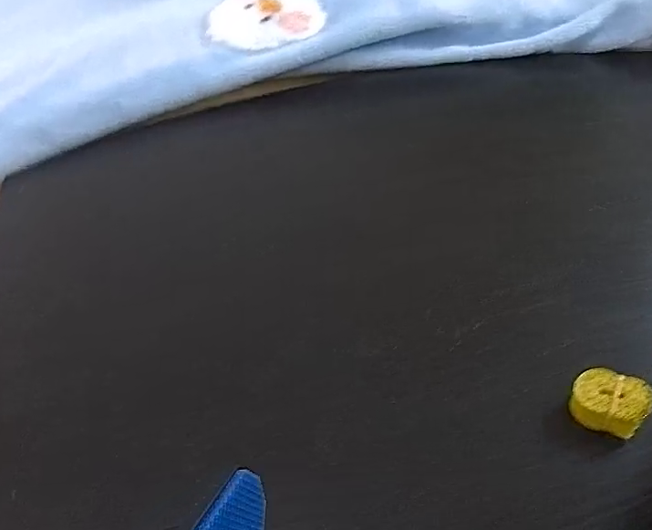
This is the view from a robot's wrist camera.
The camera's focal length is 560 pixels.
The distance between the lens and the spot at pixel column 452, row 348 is 219 mm.
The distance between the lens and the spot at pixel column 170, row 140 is 347 mm.
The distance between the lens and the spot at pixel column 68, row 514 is 191 mm.
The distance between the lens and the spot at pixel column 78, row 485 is 199 mm.
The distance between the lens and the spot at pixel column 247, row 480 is 112 mm.
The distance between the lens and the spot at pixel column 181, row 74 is 355 mm.
